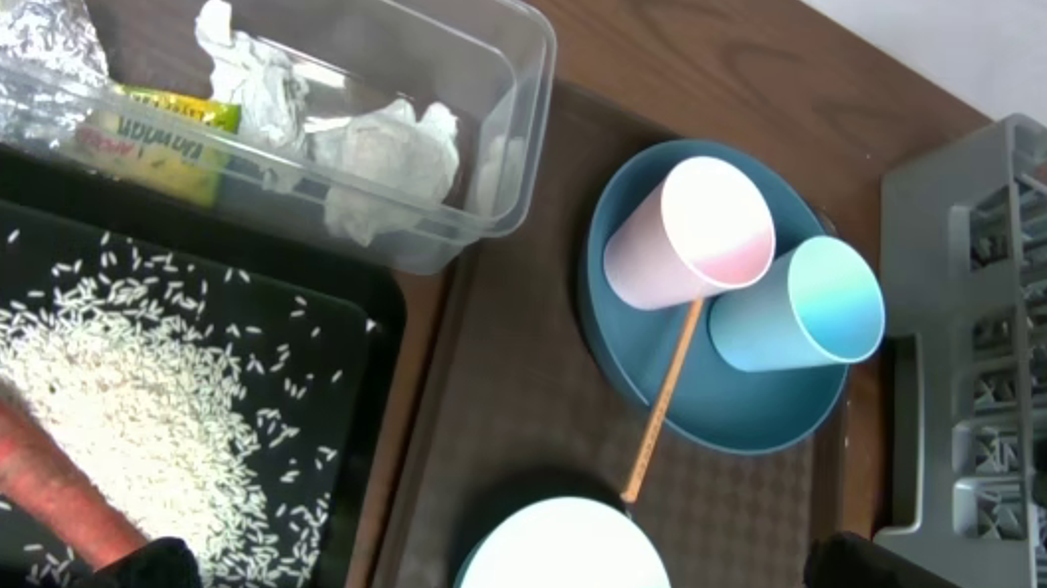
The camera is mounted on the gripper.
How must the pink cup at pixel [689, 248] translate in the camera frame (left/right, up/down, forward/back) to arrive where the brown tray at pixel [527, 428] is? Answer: Left: 8.9 cm; down: 10.2 cm; forward: 2.2 cm
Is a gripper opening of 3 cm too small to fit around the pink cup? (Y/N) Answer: Y
